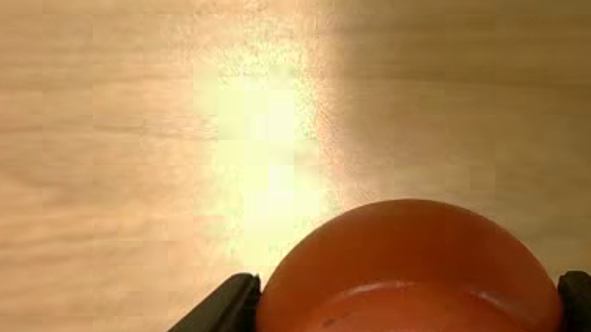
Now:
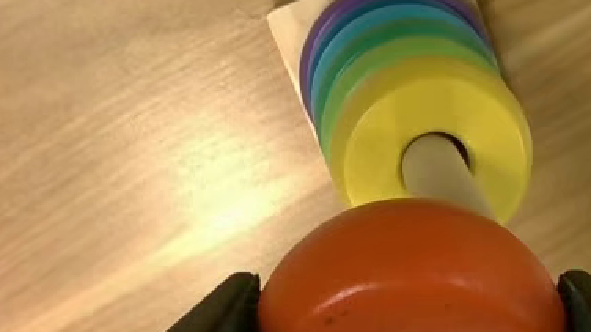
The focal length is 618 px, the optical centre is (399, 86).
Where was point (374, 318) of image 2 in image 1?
moved
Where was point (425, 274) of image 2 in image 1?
moved
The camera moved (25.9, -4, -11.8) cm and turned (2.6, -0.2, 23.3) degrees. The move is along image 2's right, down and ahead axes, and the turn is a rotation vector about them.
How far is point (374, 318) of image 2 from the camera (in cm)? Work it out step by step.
Match in image 1: it moved, so can't triangulate
Depth ≈ 7.0 cm
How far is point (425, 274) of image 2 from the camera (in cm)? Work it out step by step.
Match in image 1: it moved, so can't triangulate
Depth ≈ 7.1 cm
